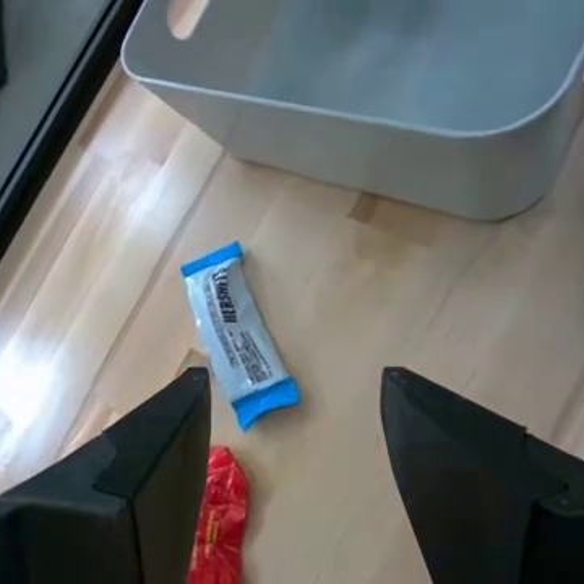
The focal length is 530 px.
### State the up/down offset of the red packet from the gripper's pointing line in the gripper's own frame. (Unit: inches) Positive means up.
-4.5

### Follow the gripper's pointing line: does it get within 1.4 inches of the blue-and-white bar? (Y/N)
N

### Must the end effector translate rightward to align with the red packet? (Y/N)
N

### Is the blue-and-white bar beyond where the jaws end up after a 10 inches advance along their pointing direction? (Y/N)
N

